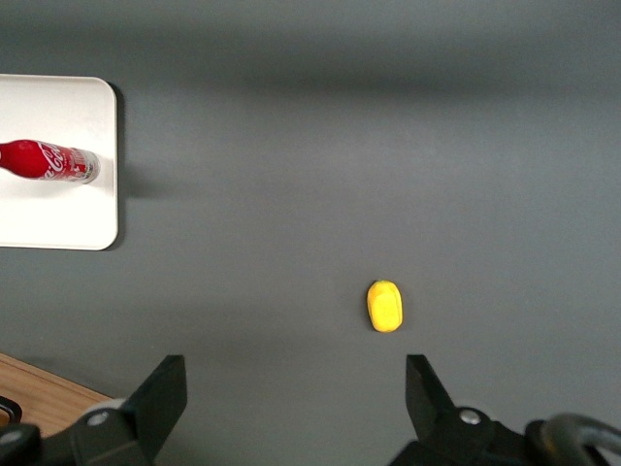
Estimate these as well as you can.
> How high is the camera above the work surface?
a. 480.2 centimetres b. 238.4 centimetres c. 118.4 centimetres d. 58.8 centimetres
d.
